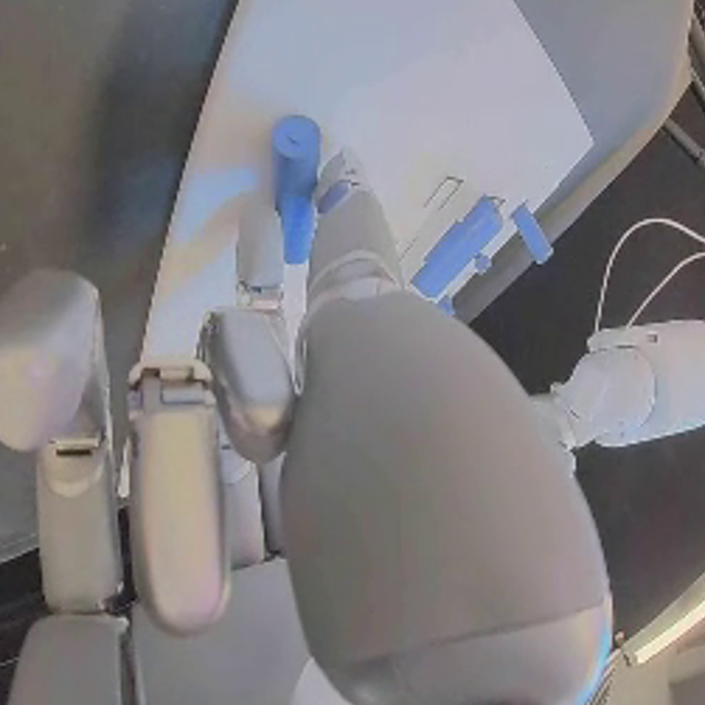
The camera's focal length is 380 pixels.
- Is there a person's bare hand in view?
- No, the only hand in view is a robot's.
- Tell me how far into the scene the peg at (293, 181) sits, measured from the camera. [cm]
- Measured from the camera, the peg at (293, 181) is 10.2 centimeters away.
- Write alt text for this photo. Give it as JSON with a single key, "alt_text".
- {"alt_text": "A close view of a grey robot hand reaching over a pale flat surface, with its fingertips around a blue cylindrical object and more blue pieces to the right."}
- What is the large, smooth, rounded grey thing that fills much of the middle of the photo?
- It is part of a robot hand, which looks like the base of its thumb.
